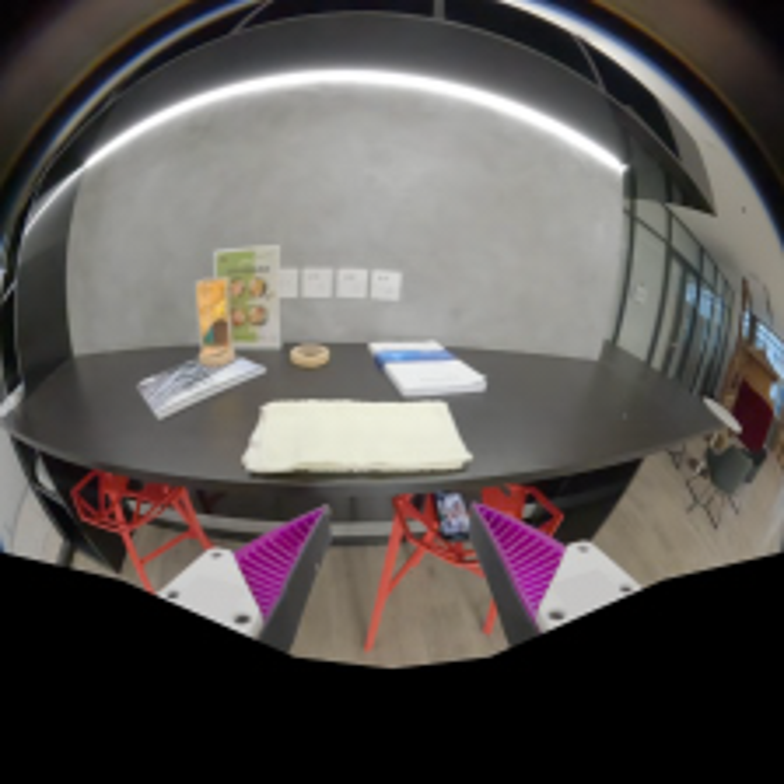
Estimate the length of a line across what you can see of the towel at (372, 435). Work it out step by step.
True size ≈ 34.5 cm
Edges: (253, 435), (456, 435)
Size in pixels = 456 - 253 = 203 px
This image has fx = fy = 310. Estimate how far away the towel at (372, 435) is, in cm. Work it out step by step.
Distance from the camera = focal length · true size / size in pixels = 310 · 34.5 / 203 = 52.7 cm
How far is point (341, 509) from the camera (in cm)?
142.7
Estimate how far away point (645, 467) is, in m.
2.111
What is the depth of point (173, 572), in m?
0.984
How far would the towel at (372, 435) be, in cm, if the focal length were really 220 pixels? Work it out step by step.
Distance from the camera = focal length · true size / size in pixels = 220 · 34.5 / 203 = 37.4 cm
